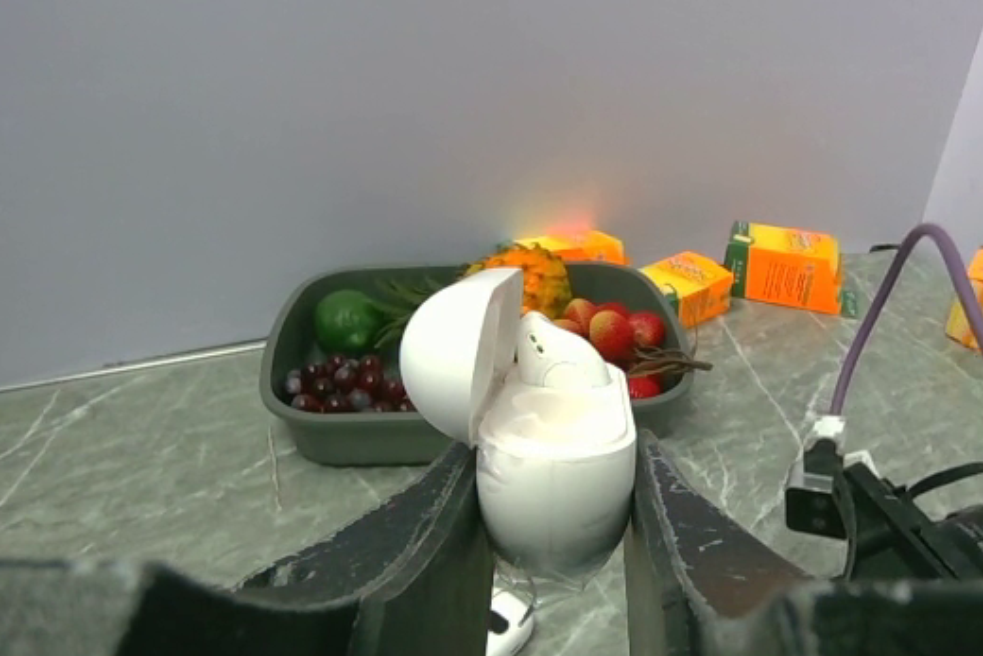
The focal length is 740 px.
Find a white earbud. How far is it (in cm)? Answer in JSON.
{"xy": [554, 358], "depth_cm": 13.8}
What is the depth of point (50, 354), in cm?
67.5
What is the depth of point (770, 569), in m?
0.077
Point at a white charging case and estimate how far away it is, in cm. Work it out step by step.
Location: (547, 414)
Opposite edges: (459, 282), (610, 552)
Span in pixels = sqrt((610 - 459)^2 + (552 - 282)^2) = 309 px
True span: about 4.9 cm
Distance = focal length * true span / span in pixels = 740 * 4.9 / 309 = 11.7 cm
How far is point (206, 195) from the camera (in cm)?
66.3
